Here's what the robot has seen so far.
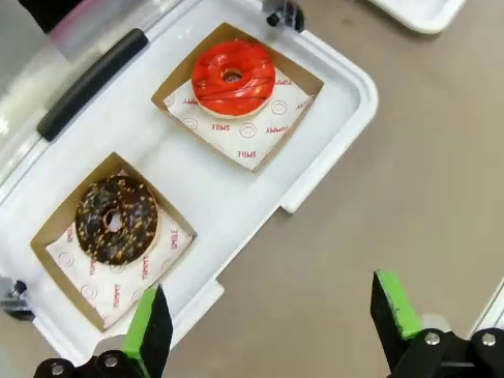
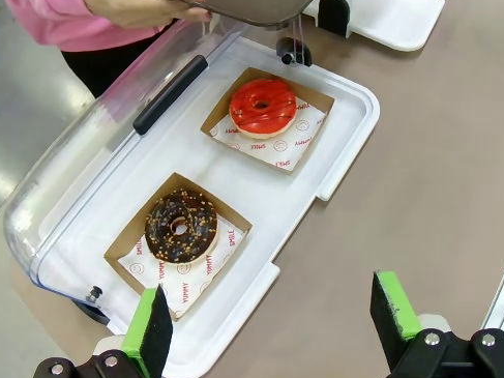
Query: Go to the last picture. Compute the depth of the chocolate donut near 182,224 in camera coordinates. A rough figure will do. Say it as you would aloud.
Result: Four hundred forty-eight millimetres
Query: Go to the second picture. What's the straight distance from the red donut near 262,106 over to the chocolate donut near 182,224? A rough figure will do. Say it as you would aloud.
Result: One hundred ninety-four millimetres
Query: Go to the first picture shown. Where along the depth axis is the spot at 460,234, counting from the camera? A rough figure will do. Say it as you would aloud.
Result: Three hundred eighty-six millimetres
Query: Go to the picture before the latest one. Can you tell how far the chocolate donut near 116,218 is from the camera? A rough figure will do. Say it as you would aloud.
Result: Three hundred fifty-seven millimetres
